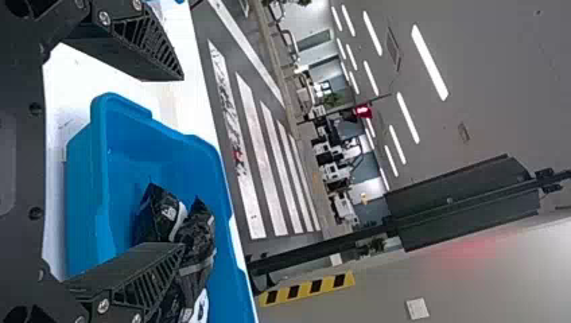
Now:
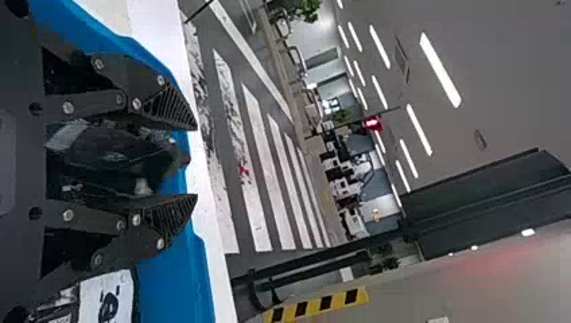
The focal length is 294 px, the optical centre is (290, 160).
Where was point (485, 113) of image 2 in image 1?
[470, 108]
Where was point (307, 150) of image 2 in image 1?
[299, 135]
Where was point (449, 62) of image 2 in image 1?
[438, 56]
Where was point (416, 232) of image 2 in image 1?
[398, 227]
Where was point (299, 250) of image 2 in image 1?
[291, 235]
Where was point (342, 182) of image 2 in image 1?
[332, 166]
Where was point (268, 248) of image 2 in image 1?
[262, 235]
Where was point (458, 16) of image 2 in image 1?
[448, 13]
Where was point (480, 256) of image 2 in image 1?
[454, 245]
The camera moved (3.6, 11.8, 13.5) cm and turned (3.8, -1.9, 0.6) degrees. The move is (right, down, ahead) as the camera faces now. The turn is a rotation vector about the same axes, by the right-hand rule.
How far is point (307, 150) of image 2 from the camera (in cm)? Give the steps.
Match in image 1: (299, 135)
Lens distortion: small
Corrected for the turn = (299, 135) rotated by (-3.8, 1.9, -0.6) degrees = (309, 154)
Disparity in y = 154 - 150 = 4 px, too small to triangulate
Estimated depth ~ 724.0 cm
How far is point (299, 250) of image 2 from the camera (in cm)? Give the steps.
Match in image 1: (291, 235)
Lens distortion: small
Corrected for the turn = (291, 235) rotated by (-3.8, 1.9, -0.6) degrees = (302, 256)
Disparity in y = 256 - 250 = 6 px, too small to triangulate
Estimated depth ~ 380.3 cm
